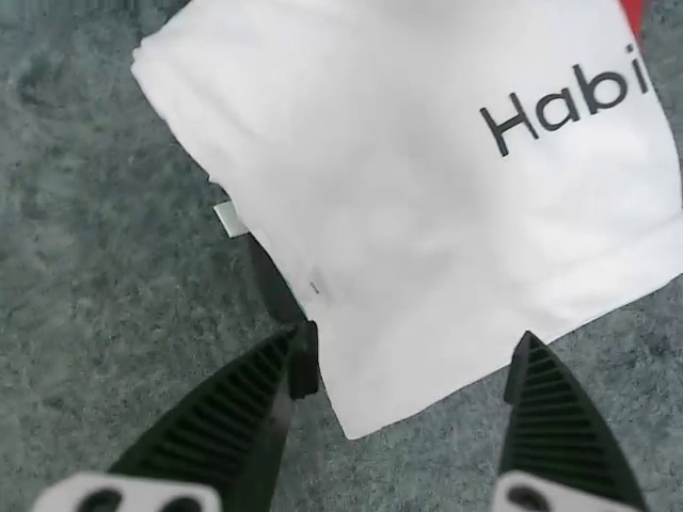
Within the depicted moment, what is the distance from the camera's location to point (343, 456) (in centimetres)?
22.3

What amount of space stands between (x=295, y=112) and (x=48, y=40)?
11.9cm

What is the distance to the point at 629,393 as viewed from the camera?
0.828 ft

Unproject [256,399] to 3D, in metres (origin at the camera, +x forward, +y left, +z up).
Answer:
(0.099, 0.020, -0.029)

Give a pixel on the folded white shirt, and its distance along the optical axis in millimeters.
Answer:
[427, 192], 169 millimeters

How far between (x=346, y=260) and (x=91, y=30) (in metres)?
0.146

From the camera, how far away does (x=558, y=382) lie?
103 mm

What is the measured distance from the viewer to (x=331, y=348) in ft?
0.564

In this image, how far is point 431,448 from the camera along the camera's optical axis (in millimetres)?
232

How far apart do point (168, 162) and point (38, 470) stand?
0.455 ft

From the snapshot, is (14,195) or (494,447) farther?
(494,447)

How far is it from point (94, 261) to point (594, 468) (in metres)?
0.193

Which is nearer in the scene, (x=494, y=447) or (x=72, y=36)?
(x=72, y=36)

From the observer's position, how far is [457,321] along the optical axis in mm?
172

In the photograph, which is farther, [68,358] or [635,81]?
[68,358]

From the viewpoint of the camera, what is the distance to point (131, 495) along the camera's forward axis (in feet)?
0.234

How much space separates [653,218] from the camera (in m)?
0.173

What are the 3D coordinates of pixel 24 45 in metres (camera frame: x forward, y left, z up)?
(0.195, 0.134, 0.086)
